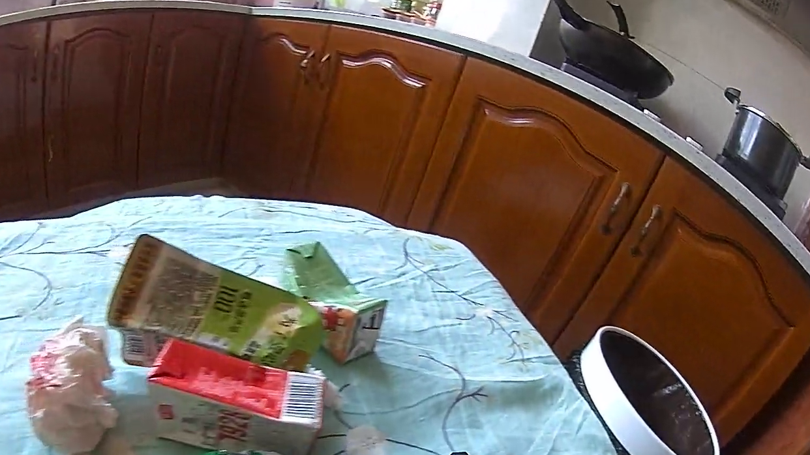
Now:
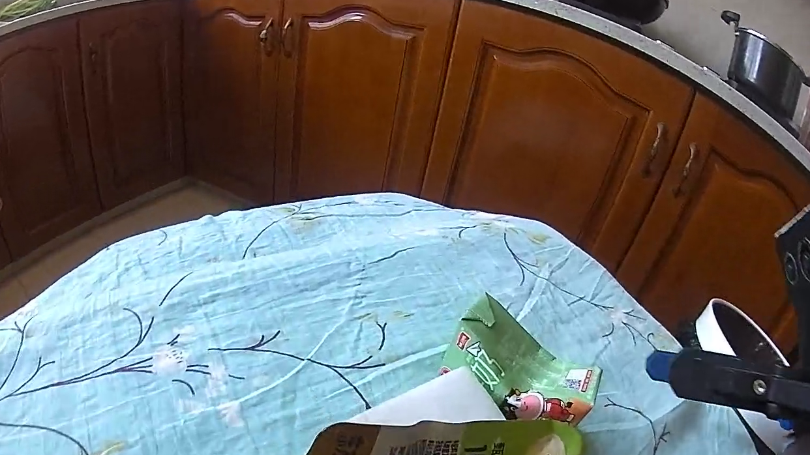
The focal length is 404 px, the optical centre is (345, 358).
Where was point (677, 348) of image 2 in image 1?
[543, 348]
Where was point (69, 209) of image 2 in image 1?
[108, 179]
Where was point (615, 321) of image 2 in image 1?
[479, 314]
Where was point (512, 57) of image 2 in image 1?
[501, 113]
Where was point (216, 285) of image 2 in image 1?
[167, 224]
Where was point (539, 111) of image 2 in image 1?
[516, 163]
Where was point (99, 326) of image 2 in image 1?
[88, 231]
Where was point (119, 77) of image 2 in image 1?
[178, 74]
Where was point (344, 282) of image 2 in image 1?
[251, 239]
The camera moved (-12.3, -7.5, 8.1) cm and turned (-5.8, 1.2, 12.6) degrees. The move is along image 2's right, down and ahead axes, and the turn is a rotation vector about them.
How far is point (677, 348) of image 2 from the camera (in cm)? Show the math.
Match in image 1: (543, 348)
Lens distortion: too large to triangulate
Depth ≈ 26.6 cm
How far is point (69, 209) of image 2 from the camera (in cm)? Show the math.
Match in image 1: (108, 179)
Lens distortion: too large to triangulate
Depth ≈ 98.4 cm
